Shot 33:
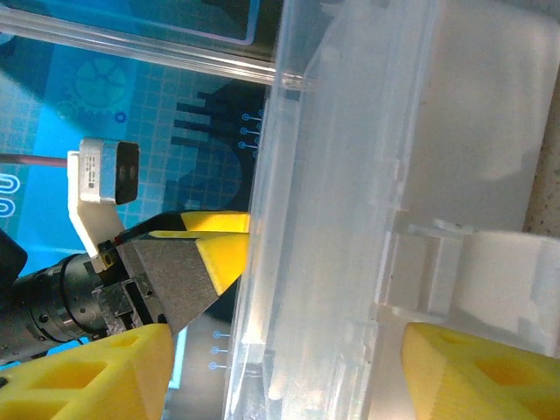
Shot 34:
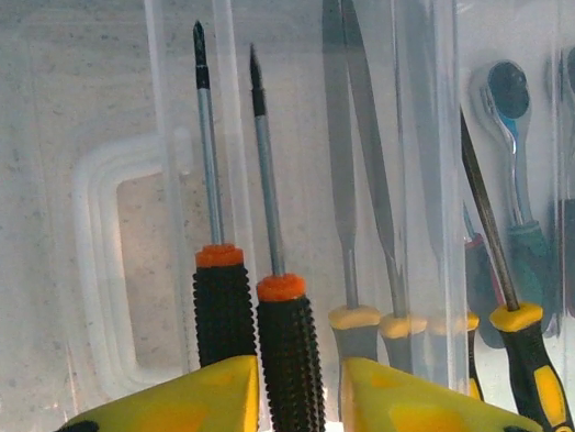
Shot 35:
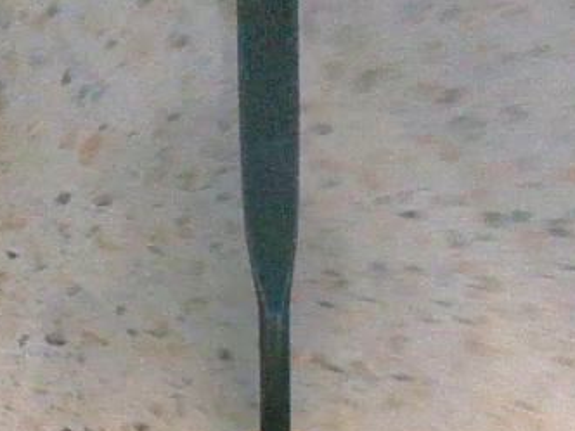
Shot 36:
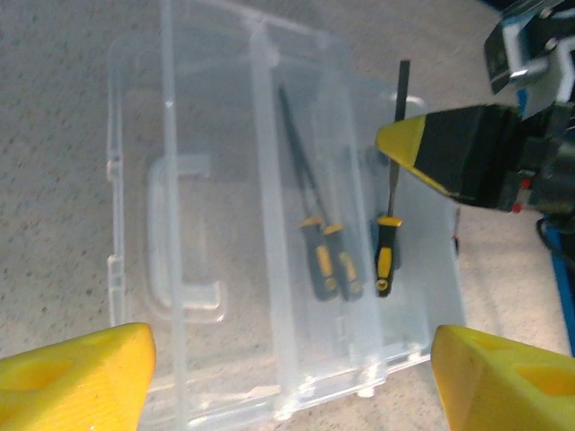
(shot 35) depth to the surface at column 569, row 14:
12 cm
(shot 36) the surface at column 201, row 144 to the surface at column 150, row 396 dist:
21 cm
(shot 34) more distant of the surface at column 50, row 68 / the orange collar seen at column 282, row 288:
the surface at column 50, row 68
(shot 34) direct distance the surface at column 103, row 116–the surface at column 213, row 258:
13 cm
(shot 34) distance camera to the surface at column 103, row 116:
20 cm
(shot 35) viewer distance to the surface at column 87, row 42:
11 cm
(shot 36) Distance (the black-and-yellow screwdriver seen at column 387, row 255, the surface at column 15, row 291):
26 cm
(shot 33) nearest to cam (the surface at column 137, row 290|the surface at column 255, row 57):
the surface at column 137, row 290
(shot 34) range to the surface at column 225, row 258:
10 cm
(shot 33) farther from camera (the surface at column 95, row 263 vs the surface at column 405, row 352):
the surface at column 95, row 263
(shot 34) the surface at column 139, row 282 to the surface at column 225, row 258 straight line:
12 cm
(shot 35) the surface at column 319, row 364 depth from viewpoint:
12 cm
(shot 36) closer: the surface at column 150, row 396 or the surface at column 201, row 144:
the surface at column 150, row 396
